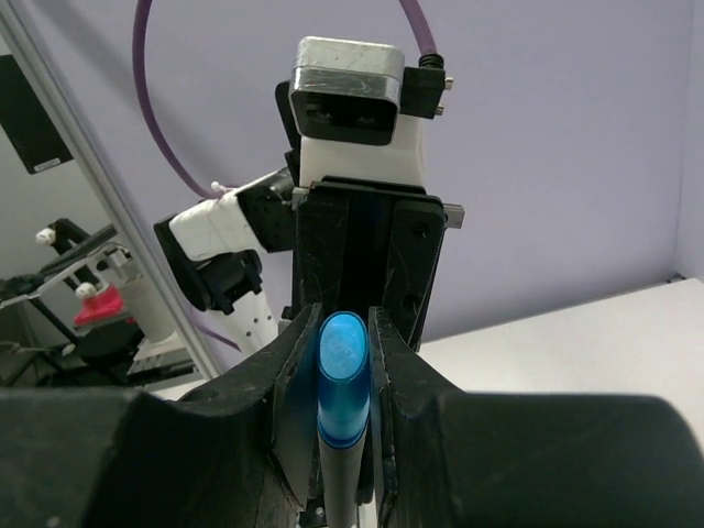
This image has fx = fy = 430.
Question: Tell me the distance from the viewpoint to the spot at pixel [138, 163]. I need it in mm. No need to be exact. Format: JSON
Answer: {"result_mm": 736}

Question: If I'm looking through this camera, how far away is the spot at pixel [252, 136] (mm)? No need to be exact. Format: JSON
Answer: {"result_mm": 721}

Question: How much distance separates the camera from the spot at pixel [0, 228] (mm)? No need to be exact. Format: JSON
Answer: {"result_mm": 2080}

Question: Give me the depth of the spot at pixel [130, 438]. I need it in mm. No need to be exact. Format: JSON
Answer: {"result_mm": 32}

